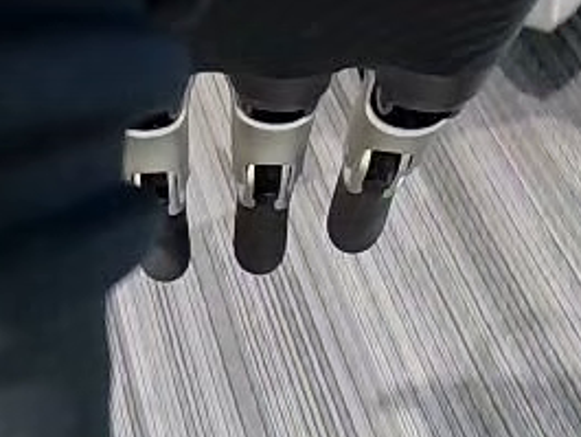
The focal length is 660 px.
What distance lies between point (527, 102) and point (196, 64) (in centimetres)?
67.4

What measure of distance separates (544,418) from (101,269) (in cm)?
57.5

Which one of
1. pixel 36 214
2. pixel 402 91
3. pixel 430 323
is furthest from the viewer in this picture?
pixel 430 323

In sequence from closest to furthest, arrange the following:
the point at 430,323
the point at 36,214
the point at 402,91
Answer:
the point at 36,214
the point at 402,91
the point at 430,323

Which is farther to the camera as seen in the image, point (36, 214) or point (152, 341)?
point (152, 341)

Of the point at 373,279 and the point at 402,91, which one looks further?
the point at 373,279

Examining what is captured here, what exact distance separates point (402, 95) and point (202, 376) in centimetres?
56.0

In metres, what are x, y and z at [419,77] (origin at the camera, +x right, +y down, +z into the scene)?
(0.019, -0.021, 0.105)

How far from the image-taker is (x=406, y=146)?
13.9cm

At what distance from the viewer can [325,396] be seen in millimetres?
603

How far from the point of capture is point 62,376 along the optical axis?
0.188ft

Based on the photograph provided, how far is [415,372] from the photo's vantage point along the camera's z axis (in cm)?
59.8

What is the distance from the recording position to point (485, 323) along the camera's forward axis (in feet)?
1.994

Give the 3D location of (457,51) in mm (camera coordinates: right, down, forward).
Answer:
(21, -21, 89)

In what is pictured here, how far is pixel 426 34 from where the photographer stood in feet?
0.276

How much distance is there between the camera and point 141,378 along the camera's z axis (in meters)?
0.649

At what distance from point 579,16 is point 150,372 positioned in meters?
0.567

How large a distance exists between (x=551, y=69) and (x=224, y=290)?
396 millimetres

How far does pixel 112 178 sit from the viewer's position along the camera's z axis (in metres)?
0.061

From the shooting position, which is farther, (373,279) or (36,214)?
(373,279)

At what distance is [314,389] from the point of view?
1.992ft

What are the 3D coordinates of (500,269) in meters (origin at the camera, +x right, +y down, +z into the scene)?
(0.191, 0.048, 0.630)
